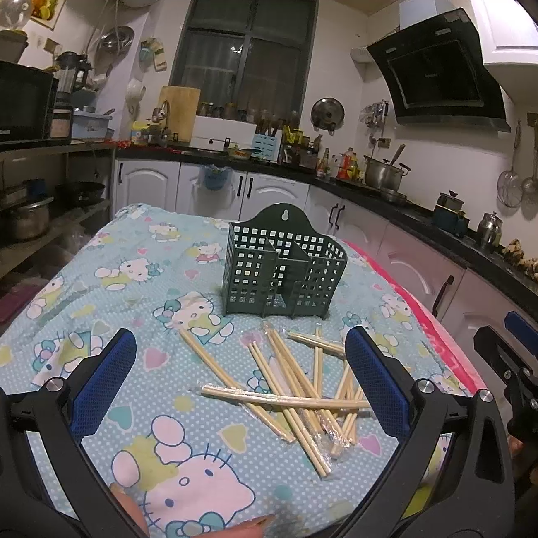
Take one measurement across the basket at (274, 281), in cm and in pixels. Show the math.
Real span ≈ 17.5 cm
Edge pixels: (281, 314), (290, 204)
Apparent span = √((290 - 281)² + (314 - 204)²) = 110 px
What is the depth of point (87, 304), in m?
0.32
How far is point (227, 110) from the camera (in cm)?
182.7
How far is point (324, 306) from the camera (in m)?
0.40
